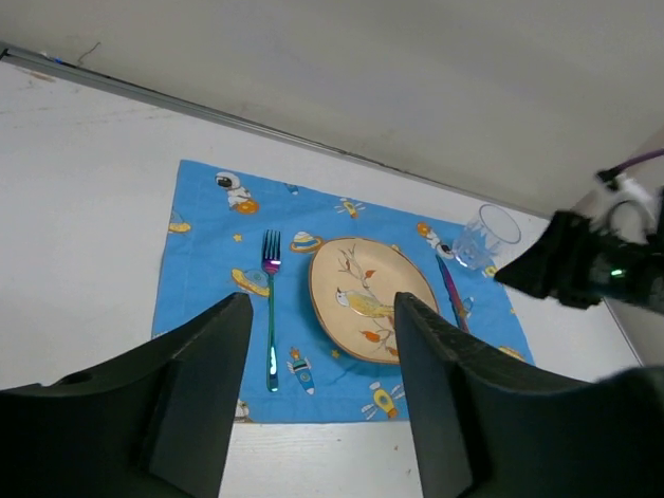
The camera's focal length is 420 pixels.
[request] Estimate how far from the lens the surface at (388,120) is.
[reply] 752 mm.
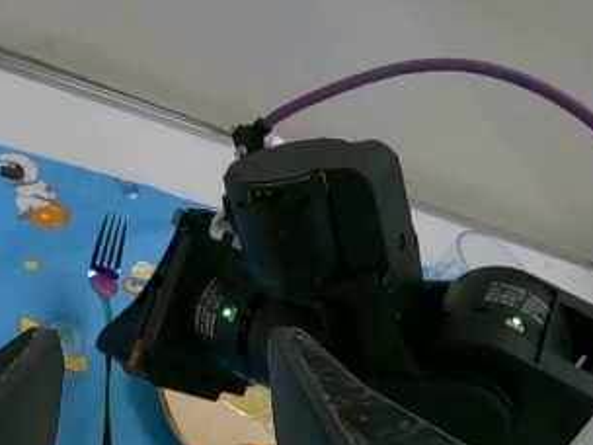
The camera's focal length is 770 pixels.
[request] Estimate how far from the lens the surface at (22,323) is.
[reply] 508 mm.
